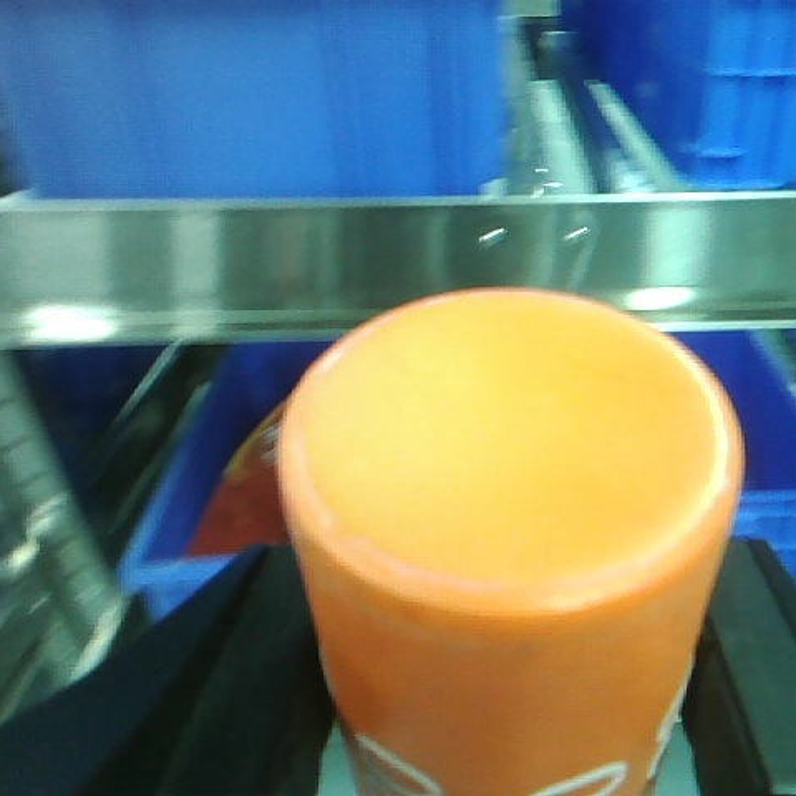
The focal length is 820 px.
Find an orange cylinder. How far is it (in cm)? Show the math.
Pixel: (509, 463)
Edge pixels: (294, 542), (725, 542)
Size in pixels = 725 - 294 = 431 px
Physical size ≈ 4.0 cm
Depth = focal length × physical size / size in pixels = 820 × 4.0 / 431 = 7.6 cm
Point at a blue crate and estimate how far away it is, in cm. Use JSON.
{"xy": [135, 98], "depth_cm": 50.0}
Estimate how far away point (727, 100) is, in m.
0.567
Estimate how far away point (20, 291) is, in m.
0.541
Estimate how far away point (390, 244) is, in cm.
51.6
